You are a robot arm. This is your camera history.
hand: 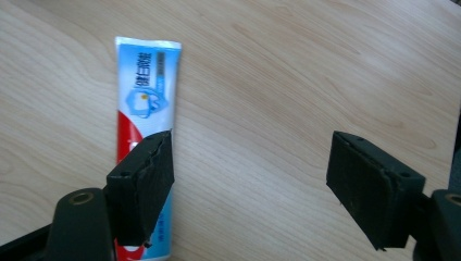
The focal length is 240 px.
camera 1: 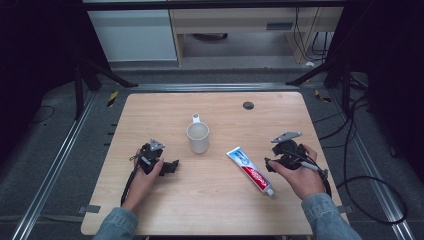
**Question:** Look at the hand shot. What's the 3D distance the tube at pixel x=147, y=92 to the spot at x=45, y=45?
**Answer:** 11.2 centimeters.

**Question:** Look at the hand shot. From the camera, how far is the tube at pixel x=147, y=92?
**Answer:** 18.9 centimeters.

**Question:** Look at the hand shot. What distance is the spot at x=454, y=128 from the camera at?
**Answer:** 26.7 centimeters.

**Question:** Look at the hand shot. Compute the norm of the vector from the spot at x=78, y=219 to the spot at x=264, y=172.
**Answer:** 17.0 centimeters.

